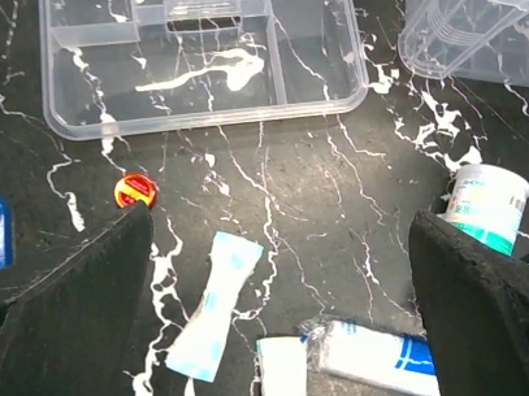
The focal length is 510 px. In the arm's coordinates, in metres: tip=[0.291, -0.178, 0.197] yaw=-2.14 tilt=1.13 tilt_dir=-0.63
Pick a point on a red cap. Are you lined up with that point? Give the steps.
Red cap: pixel (134, 187)
Going straight down, the gripper lands at: (241, 258)
Gap right in the image ≈ -0.069 m
Gap up in the image ≈ 0.043 m
Image right, in the arm's axes = (cos(yaw), sin(yaw)) = (cos(-2.14), sin(-2.14)) = (-0.539, -0.842)
Image up, in the arm's axes = (-sin(yaw), cos(yaw)) = (0.842, -0.539)
Move = gap right · image right + gap up · image up = -0.069 · (-0.539, -0.842) + 0.043 · (0.842, -0.539) = (0.073, 0.035) m
Goal = tip + move = (0.291, -0.178) + (0.073, 0.035) = (0.364, -0.143) m
Length of the move = √(0.073² + 0.035²) = 0.081 m
Lined up (within 0.02 m)? 0.081 ≥ 0.02, so no
